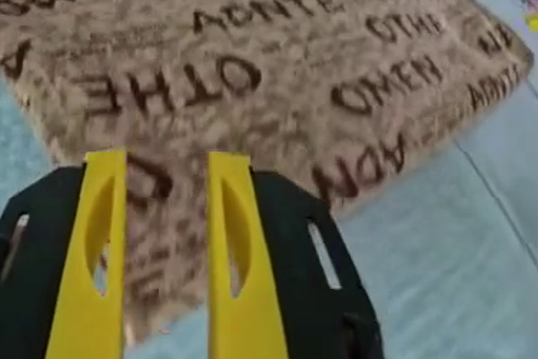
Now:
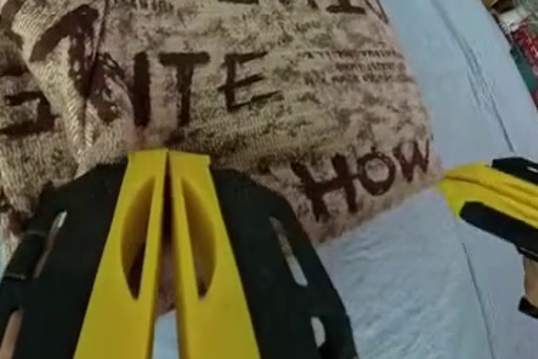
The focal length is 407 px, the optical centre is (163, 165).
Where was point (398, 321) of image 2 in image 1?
[436, 281]
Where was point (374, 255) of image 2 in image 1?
[400, 227]
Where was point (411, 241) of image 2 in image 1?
[436, 206]
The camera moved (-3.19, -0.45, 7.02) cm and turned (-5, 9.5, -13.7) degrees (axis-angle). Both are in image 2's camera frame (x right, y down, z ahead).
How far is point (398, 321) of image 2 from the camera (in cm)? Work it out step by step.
In image 1: (436, 281)
Lens distortion: too large to triangulate
Depth by eye ≈ 31.4 cm
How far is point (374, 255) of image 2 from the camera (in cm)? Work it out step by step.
In image 1: (400, 227)
Lens distortion: too large to triangulate
Depth by eye ≈ 32.6 cm
